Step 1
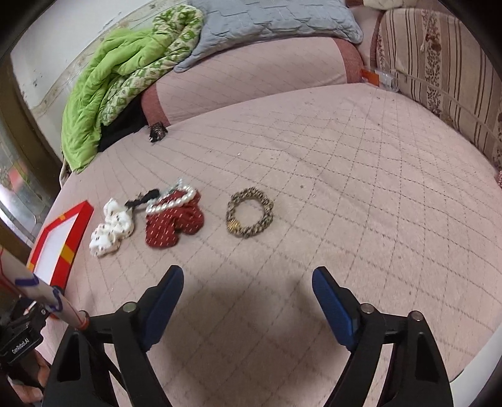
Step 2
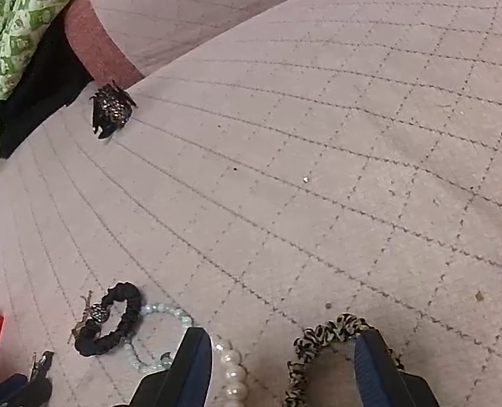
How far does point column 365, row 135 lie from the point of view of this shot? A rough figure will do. About 10in
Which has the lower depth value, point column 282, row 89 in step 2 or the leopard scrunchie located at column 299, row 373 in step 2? The leopard scrunchie located at column 299, row 373 in step 2
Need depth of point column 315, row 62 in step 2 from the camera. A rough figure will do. About 13in
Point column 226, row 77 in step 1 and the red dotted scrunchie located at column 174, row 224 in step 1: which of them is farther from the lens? Point column 226, row 77 in step 1
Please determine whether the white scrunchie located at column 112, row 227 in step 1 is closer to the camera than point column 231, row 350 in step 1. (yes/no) No
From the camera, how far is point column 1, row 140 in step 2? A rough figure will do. About 27in
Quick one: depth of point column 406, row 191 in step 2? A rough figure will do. About 8in
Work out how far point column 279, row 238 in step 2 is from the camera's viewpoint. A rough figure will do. About 9in
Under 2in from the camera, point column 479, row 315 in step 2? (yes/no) No
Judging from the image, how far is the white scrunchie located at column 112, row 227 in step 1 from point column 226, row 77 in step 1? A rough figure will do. About 21in
